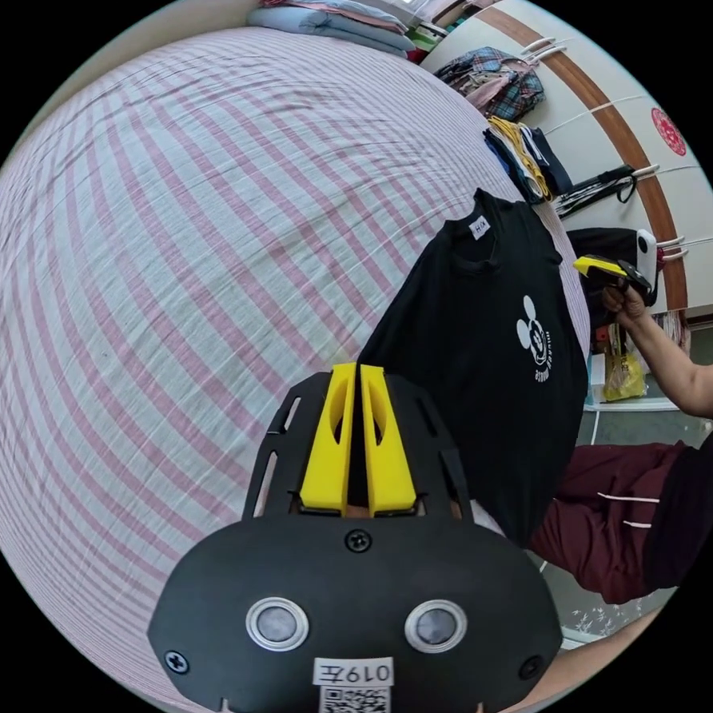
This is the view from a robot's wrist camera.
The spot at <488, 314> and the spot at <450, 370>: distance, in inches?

4.0

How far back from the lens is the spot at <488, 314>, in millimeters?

248

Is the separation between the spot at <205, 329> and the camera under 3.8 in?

No.

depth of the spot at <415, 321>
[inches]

7.9

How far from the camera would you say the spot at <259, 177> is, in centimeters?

15.0

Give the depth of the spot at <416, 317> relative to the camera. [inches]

7.9

